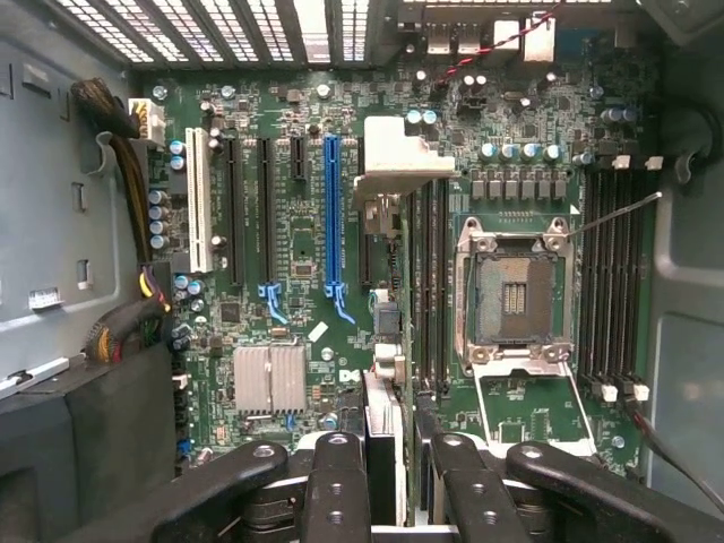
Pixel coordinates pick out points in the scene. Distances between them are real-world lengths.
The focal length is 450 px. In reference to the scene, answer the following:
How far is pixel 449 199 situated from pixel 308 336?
0.125 meters

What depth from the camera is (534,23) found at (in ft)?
0.802

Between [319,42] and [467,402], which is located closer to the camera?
[319,42]

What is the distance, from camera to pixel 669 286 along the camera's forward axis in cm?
27.6

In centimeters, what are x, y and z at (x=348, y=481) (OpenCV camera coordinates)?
(-0.3, 4.5, 9.7)

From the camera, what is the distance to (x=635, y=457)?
300 mm

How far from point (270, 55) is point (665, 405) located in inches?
12.65

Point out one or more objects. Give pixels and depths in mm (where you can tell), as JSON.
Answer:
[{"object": "cpu socket", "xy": [515, 298], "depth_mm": 285}, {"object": "gpu", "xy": [385, 437]}]

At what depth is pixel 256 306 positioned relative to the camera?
0.284 m

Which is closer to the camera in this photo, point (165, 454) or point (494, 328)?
point (165, 454)

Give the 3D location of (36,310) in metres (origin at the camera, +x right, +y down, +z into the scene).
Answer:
(-0.139, 0.014, 0.189)

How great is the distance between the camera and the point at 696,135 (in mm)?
254

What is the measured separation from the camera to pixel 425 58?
0.865 feet

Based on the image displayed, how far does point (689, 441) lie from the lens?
26.0cm

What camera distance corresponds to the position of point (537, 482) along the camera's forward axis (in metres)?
0.105

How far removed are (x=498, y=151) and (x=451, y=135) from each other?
0.031 metres

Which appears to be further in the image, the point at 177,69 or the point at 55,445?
the point at 177,69

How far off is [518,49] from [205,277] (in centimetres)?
23.0
